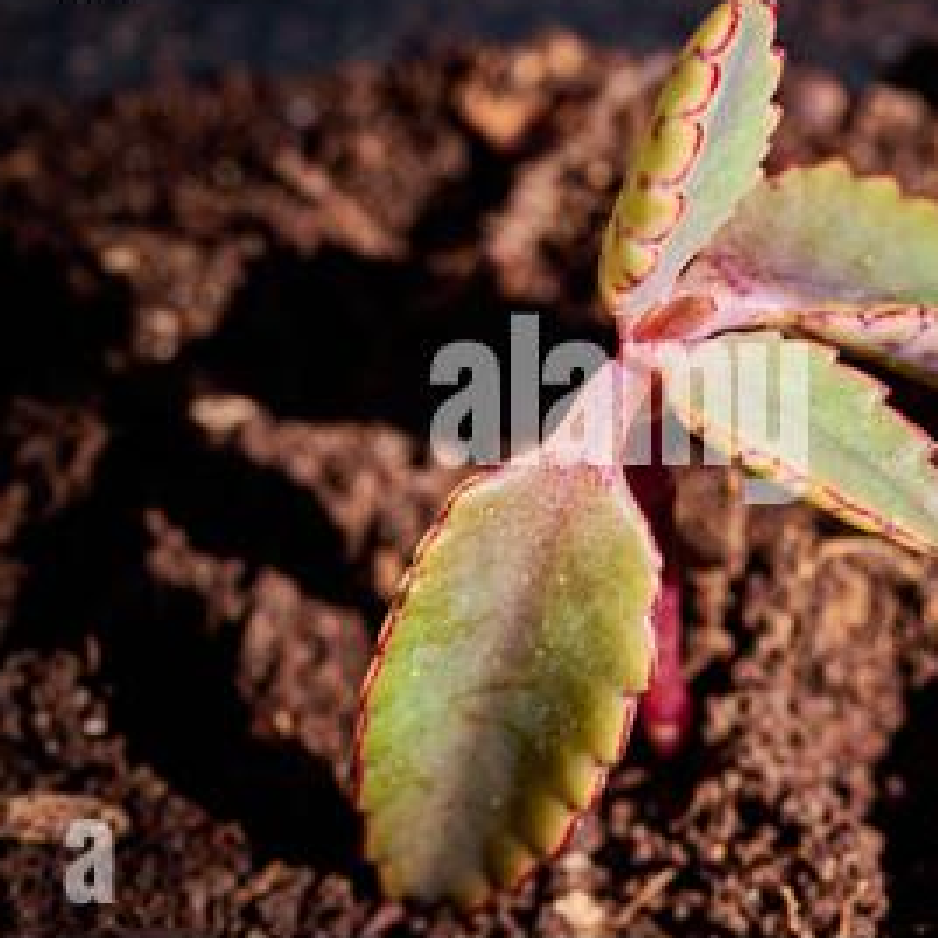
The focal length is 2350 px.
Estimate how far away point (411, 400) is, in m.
0.135
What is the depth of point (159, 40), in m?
0.153
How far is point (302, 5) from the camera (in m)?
0.157
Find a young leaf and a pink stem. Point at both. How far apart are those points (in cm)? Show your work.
Young leaf: at (925, 302), depth ≈ 11.0 cm
Pink stem: at (663, 617), depth ≈ 11.4 cm
Offset in the image plane ≈ 1.9 cm
Depth offset = 11.4 - 11.0 = 0.4 cm
Total distance = √(offset in the image plane² + depth offset²) = √(1.9² + 0.4²) = 1.9 cm
